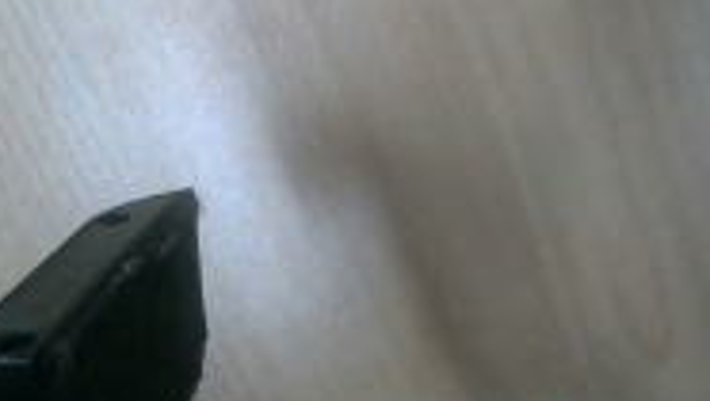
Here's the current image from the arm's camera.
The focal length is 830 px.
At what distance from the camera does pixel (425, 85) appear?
5.5 in

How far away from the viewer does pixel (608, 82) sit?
5.4 in

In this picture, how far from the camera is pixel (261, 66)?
5.6 in

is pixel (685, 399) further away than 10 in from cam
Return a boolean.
False

